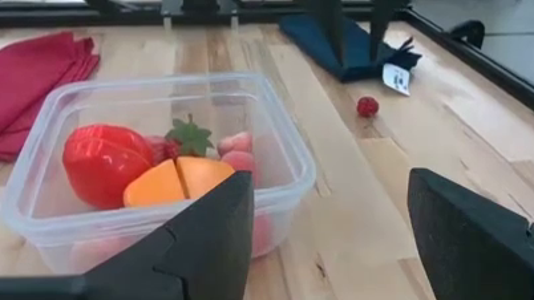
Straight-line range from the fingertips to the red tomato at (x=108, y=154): 224 mm.
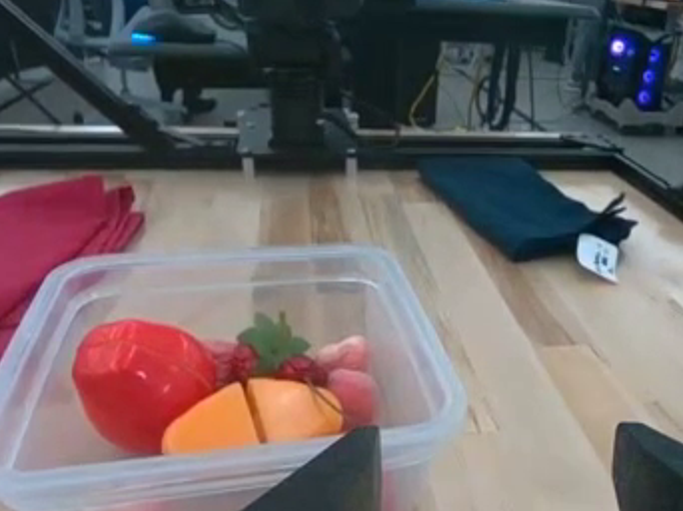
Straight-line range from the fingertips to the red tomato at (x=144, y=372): 220 mm.
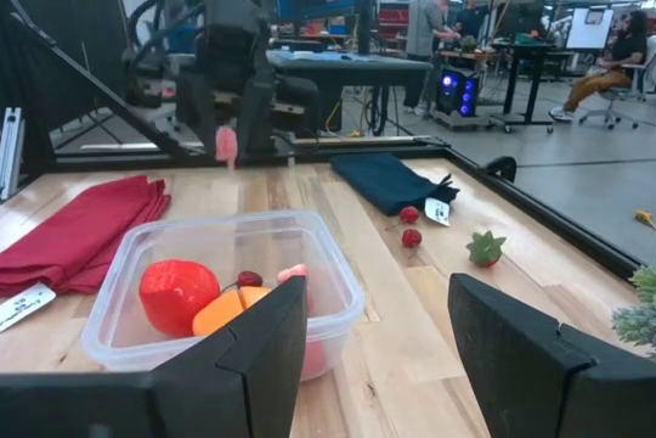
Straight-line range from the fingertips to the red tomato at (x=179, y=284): 231 mm.
